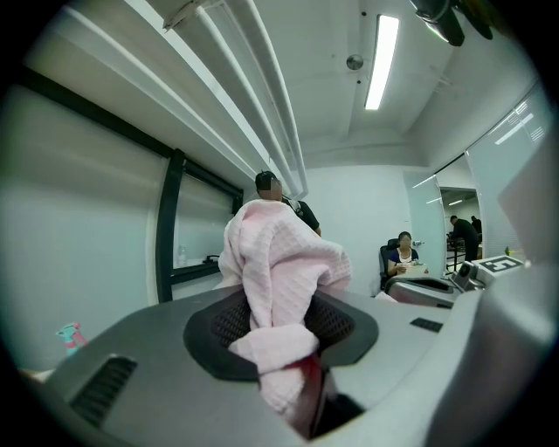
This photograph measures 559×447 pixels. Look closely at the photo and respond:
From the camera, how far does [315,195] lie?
2514mm

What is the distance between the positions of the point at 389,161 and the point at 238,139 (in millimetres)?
2971

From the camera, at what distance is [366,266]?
6.870 ft

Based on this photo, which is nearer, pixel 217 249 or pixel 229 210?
pixel 217 249

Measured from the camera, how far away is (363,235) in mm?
2172

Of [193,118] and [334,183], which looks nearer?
[193,118]

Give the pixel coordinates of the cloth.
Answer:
(279, 253)

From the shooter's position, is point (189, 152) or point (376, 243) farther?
point (376, 243)

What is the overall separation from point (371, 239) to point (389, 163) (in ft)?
5.45

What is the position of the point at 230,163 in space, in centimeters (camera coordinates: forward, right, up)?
(100.8, -41.2, 47.6)

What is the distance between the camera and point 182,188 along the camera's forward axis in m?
0.91

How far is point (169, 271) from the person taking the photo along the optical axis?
0.69m

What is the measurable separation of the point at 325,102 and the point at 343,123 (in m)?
0.56

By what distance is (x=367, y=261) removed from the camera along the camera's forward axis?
82.69 inches

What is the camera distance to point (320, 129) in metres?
2.39

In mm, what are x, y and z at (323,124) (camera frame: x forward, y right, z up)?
(2237, 887, 1950)

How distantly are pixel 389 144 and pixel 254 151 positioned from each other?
3027 millimetres

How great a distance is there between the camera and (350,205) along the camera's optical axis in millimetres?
2301
